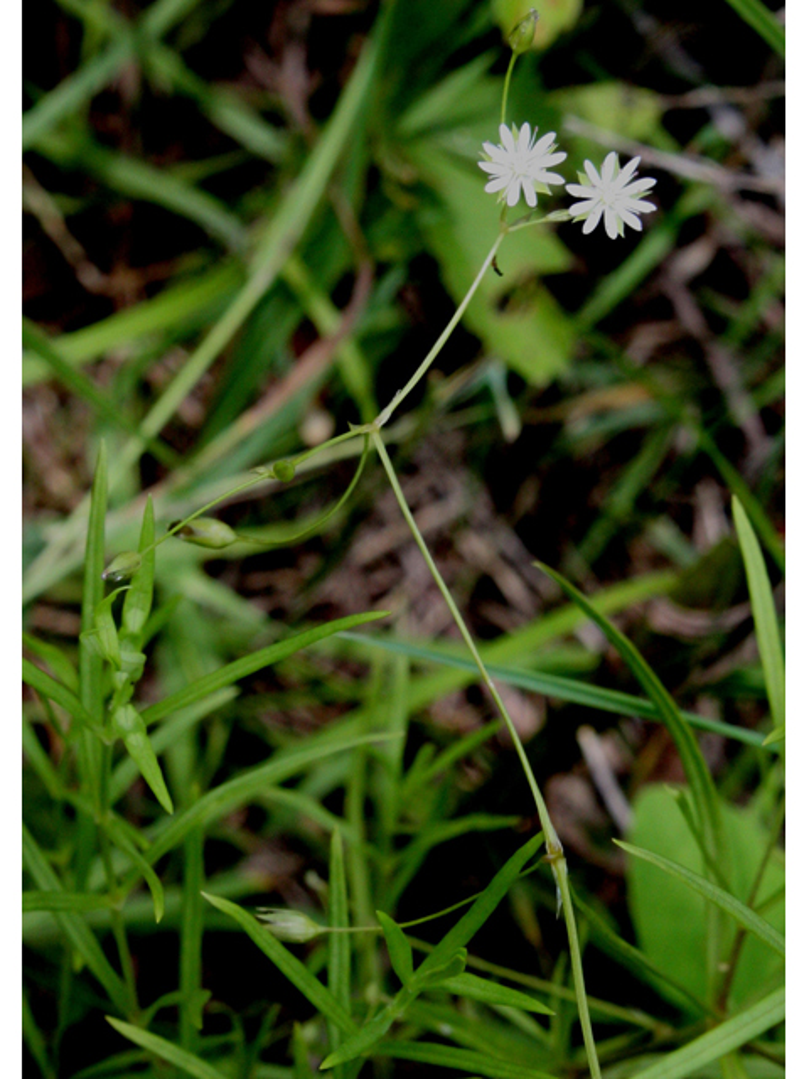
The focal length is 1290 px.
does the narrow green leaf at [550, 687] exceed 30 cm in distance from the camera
no
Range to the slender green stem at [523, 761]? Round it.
13 cm
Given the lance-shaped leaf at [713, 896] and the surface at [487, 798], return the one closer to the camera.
the lance-shaped leaf at [713, 896]
